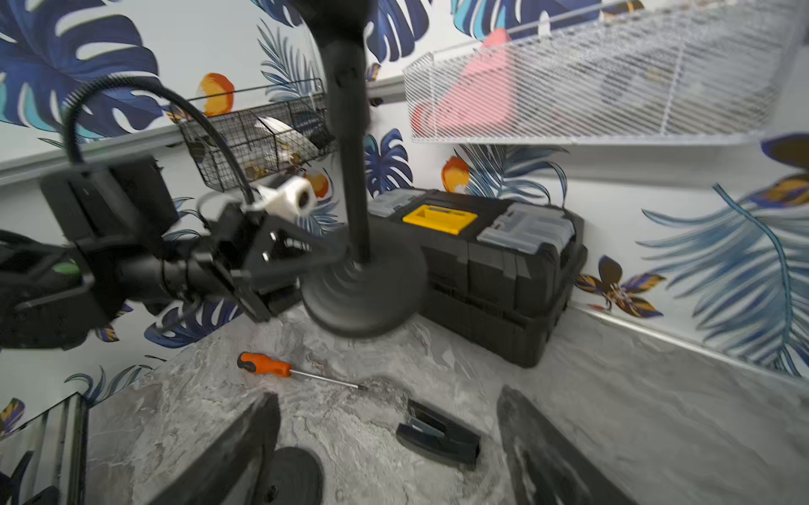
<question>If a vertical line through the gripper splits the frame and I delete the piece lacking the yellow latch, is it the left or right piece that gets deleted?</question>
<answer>left</answer>
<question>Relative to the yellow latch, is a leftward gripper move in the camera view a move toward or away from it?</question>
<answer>away from</answer>
